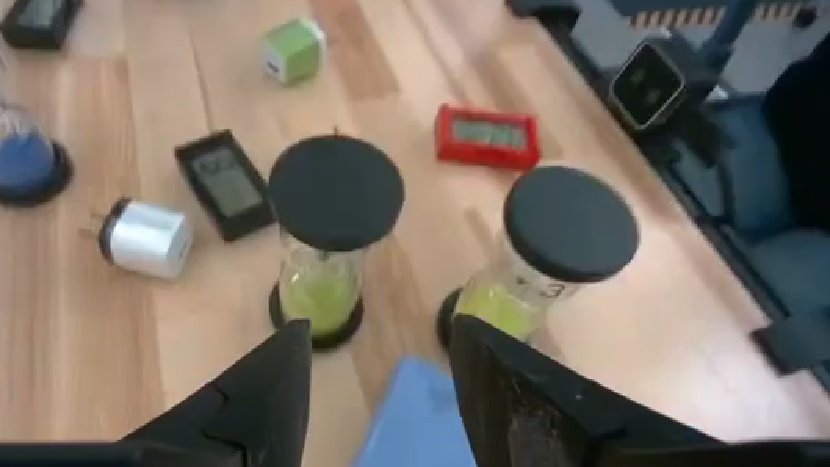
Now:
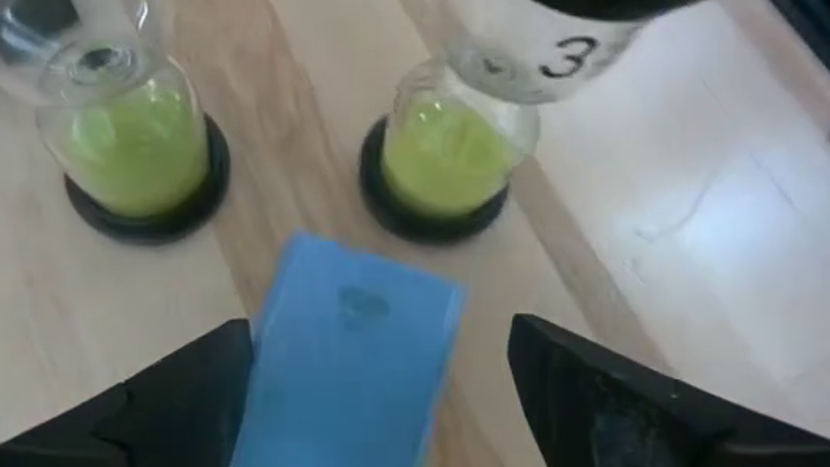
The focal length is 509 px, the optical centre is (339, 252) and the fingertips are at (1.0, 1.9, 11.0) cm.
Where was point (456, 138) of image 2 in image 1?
[500, 312]
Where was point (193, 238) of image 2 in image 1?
[337, 352]
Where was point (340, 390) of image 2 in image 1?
[424, 450]
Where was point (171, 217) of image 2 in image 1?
[330, 338]
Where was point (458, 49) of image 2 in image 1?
[503, 271]
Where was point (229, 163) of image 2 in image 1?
[361, 309]
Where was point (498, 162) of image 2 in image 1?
[522, 328]
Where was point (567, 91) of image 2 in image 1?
[554, 303]
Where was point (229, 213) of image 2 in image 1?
[359, 339]
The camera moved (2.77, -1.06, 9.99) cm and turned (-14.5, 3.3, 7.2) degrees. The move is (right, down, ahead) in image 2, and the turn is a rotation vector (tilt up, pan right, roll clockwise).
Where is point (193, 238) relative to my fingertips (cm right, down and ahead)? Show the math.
Same point in image 1: (337, 352)
Lens distortion: small
Without the rotation = (337, 352) rotated by (14.5, -3.3, -7.2) degrees = (312, 224)
Disparity in x = 312 - 193 = 119 px
Pixels from centre = 312 - 339 = -27 px
Depth = (focal length * move right - pixels from centre * move ahead) / disparity = (509 * 2.77 - (-27) * 9.99) / 119 = (1409.93 - (-269.73)) / 119 = 1679.66 / 119 = 14.1 cm
Right of the camera = (x - centre x) * depth / focal length = (193 - 339) * 14.1 / 509 = -4.0 cm
Down from the camera = (y - centre y) * depth / focal length = (238 - 252) * 14.1 / 509 = -0.4 cm
From the fingertips = (right, down, depth) - fingertips = (-4.0, -0.4, 14.1) - (1.0, 1.9, 11.0) = (-5.0, -2.3, 3.1) cm
Between the fingers? no
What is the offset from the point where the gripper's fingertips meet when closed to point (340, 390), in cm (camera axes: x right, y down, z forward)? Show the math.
Same point in image 1: (424, 450)
Lens distortion: small
Without the rotation = (424, 450) rotated by (14.5, -3.3, -7.2) degrees = (405, 302)
Disparity in y = 302 - 390 = -88 px
Pixels from centre = 302 - 252 = 50 px
Depth = (focal length * move down - pixels from centre * move ahead) / disparity = (509 * (-1.06) - 50 * 9.99) / (-88) = (-539.54 - 499.5) / (-88) = -1039.04 / (-88) = 11.8 cm
Right of the camera = (x - centre x) * depth / focal length = (340 - 339) * 11.8 / 509 = 0.0 cm
Down from the camera = (y - centre y) * depth / focal length = (390 - 252) * 11.8 / 509 = 3.2 cm
From the fingertips = (right, down, depth) - fingertips = (0.0, 3.2, 11.8) - (1.0, 1.9, 11.0) = (-1.0, 1.3, 0.8) cm
Between the fingers? maybe
